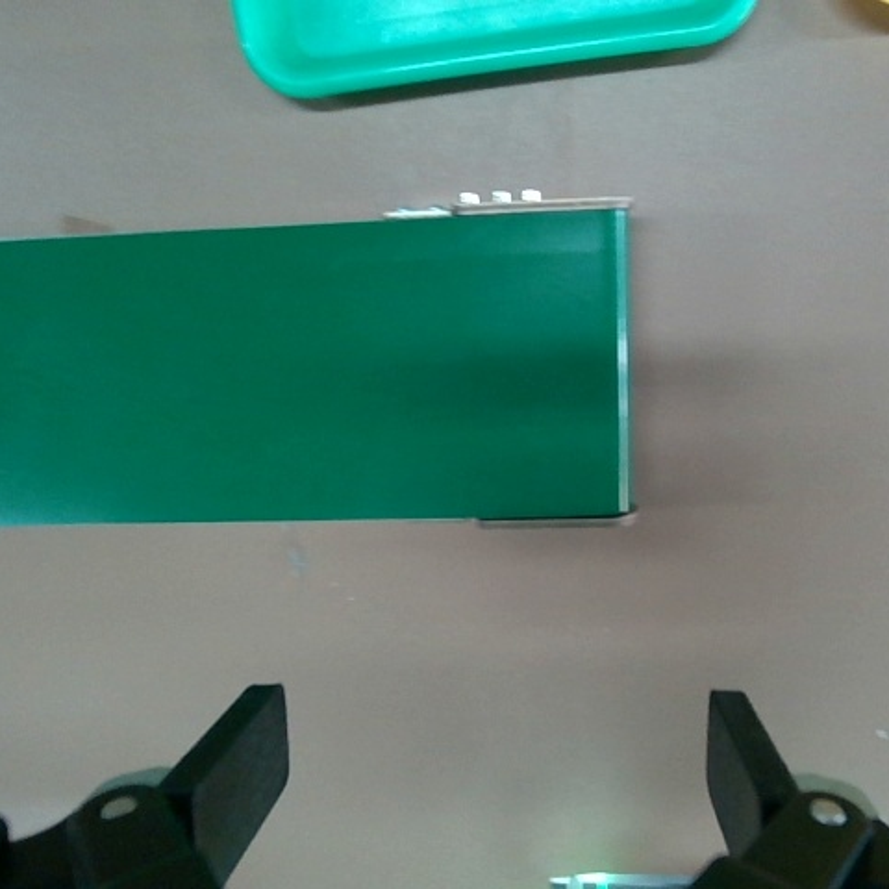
Q1. My fingers vs the green tray @ column 313, row 47: how far apart, left to right?
(1) 11.0 centimeters left (2) 11.0 centimeters right
A1. (1) 11.0 centimeters left

Q2. how far do the fingers have to go forward to get to the green tray @ column 313, row 47
(1) 23.4 centimeters (2) 44.2 centimeters
A2. (1) 23.4 centimeters

